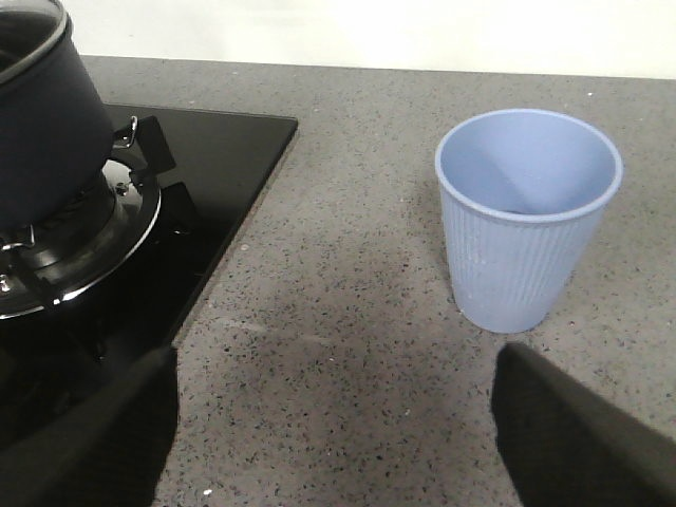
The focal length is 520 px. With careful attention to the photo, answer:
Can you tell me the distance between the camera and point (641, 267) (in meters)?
0.322

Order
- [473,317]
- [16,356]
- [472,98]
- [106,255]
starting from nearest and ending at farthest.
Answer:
[473,317], [16,356], [106,255], [472,98]

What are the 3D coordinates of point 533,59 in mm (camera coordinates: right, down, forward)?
(178, -169, 482)

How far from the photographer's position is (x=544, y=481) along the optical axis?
9.1 centimetres

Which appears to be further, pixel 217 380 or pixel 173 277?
pixel 173 277

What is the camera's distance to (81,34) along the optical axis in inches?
23.92

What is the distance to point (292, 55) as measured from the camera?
0.554 metres

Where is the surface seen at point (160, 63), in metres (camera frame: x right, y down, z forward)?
(-0.206, -0.202, 0.589)

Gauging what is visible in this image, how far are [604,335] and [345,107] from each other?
30.0cm

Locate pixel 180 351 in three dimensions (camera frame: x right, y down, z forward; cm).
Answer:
(-10.0, 6.7, 32.0)

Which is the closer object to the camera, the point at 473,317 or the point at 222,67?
the point at 473,317

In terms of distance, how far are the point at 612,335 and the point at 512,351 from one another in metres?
0.222

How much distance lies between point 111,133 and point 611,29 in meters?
0.415

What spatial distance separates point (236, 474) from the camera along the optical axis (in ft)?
0.868

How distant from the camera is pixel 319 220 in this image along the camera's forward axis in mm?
386

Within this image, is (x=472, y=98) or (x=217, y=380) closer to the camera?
(x=217, y=380)

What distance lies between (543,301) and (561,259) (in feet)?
0.134

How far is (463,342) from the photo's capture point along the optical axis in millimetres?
301

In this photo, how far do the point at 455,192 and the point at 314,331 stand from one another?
0.135 m

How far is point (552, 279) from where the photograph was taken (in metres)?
0.254

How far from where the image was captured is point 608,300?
30.9cm

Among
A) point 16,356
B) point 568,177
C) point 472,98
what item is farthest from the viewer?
point 472,98

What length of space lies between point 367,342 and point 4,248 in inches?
8.60
